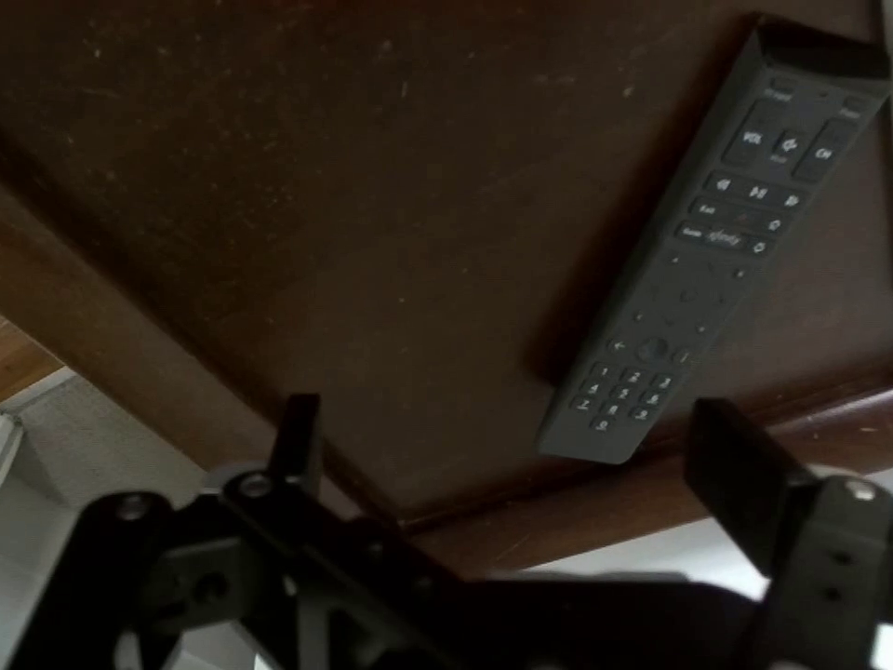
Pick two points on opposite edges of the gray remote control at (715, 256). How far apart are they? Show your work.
Real size ≈ 17.9 cm
Edge pixels: (604, 463), (834, 37)
Size in the image = sqrt((834 - 604)^2 + (463 - 37)^2) = 484 px
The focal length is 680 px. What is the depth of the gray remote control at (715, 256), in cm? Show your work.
Distance = focal length * real size / size in the image = 680 * 17.9 / 484 = 25.1 cm
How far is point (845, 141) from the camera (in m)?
0.208
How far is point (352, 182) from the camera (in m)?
0.237
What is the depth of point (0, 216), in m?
0.235
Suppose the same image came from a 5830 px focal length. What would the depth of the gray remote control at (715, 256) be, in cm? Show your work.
Distance = focal length * real size / size in the image = 5830 * 17.9 / 484 = 215.6 cm
